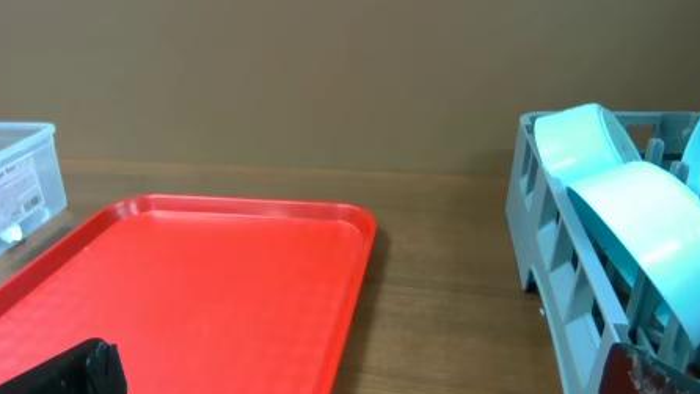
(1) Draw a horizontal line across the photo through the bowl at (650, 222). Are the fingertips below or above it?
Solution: The fingertips appear below the bowl at (650, 222) in the photo.
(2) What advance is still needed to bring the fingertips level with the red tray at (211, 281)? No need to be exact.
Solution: 29 cm more.
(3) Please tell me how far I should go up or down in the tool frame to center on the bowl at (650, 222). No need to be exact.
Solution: You'd move 6 cm down.
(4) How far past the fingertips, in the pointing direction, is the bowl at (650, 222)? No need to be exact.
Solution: 17 cm ahead.
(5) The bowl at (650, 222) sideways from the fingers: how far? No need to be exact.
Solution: That's 16 cm right.
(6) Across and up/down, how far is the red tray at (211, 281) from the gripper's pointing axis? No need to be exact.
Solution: It's 13 cm left and 19 cm down.
